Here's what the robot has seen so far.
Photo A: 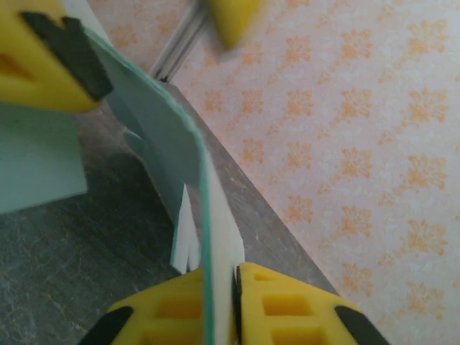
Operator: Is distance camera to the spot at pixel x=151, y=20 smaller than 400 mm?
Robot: no
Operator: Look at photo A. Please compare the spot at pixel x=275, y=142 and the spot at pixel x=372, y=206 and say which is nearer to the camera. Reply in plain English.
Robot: Checking the spot at pixel x=275, y=142 against the spot at pixel x=372, y=206, the one with less depth is the spot at pixel x=372, y=206.
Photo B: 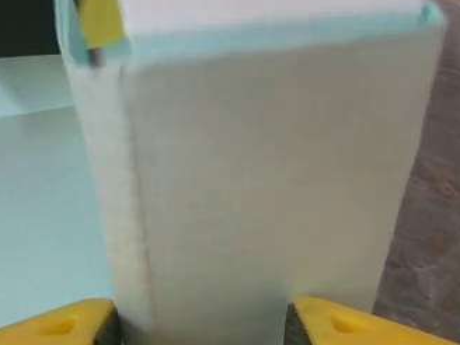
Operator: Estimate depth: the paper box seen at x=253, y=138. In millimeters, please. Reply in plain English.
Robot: From the lens, the paper box seen at x=253, y=138 is about 72 mm away.
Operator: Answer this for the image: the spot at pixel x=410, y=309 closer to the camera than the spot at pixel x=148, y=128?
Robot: no
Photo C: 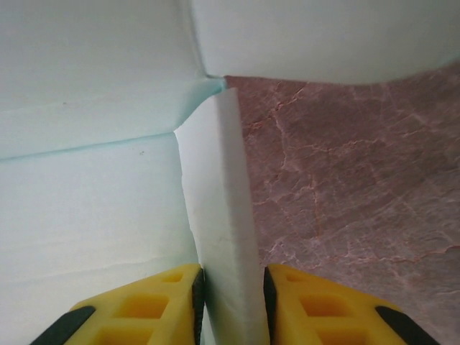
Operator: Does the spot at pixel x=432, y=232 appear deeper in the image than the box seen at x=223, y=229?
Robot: yes
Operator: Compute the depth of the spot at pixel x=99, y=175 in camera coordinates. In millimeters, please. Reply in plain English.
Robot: The spot at pixel x=99, y=175 sits 118 mm from the camera.
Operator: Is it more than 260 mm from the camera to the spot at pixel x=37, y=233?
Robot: no
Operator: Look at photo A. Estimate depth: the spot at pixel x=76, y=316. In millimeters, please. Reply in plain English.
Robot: The spot at pixel x=76, y=316 sits 202 mm from the camera.
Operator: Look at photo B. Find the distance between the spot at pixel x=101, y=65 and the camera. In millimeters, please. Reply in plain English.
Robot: From where the picture was taken, the spot at pixel x=101, y=65 is about 61 mm away.
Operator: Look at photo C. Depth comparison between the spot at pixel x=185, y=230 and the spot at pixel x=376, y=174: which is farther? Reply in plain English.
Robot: Of the spot at pixel x=185, y=230 and the spot at pixel x=376, y=174, the one sitting further away is the spot at pixel x=376, y=174.
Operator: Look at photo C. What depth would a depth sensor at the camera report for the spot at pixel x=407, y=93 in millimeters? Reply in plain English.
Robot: Seen from the camera, the spot at pixel x=407, y=93 lies at a depth of 157 mm.
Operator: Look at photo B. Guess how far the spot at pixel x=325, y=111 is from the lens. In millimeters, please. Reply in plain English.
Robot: The depth of the spot at pixel x=325, y=111 is 73 mm.
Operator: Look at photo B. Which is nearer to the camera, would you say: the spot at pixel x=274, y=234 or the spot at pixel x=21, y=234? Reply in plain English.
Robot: Checking the spot at pixel x=274, y=234 against the spot at pixel x=21, y=234, the one with less depth is the spot at pixel x=274, y=234.
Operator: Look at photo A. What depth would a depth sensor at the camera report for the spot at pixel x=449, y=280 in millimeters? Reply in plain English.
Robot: Measured from the camera, the spot at pixel x=449, y=280 is 391 mm away.
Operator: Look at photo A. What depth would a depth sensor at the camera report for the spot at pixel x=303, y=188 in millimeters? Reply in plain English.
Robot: Along the camera's viewing axis, the spot at pixel x=303, y=188 is 497 mm out.
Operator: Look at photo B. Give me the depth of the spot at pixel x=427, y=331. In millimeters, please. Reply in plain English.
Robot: The range from the camera to the spot at pixel x=427, y=331 is 213 mm.
